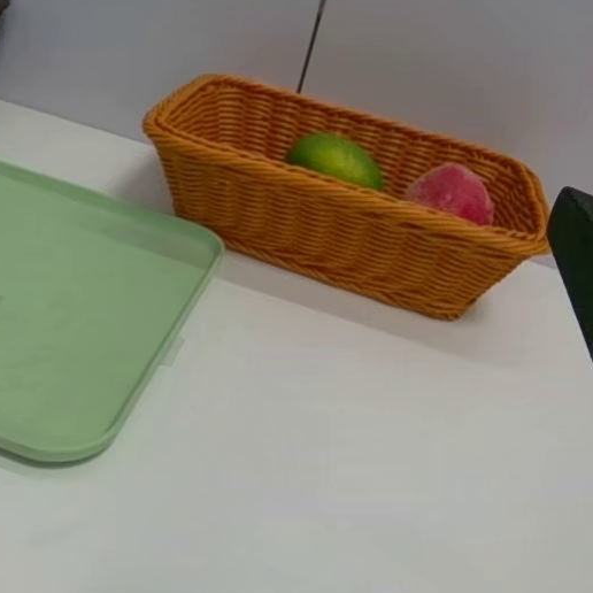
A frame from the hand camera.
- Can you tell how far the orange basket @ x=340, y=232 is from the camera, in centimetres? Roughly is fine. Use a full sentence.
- The range from the camera to the orange basket @ x=340, y=232 is 51 centimetres.
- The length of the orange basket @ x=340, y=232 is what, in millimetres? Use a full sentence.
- The object referred to as the orange basket @ x=340, y=232 is roughly 257 millimetres long.
